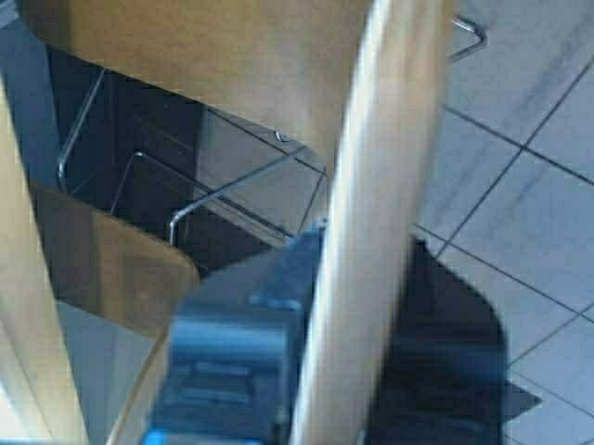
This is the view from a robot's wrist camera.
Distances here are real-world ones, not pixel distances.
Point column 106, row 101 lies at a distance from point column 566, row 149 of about 83 cm.
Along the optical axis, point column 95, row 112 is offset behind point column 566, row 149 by 31 cm.
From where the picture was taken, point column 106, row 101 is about 116 cm away.
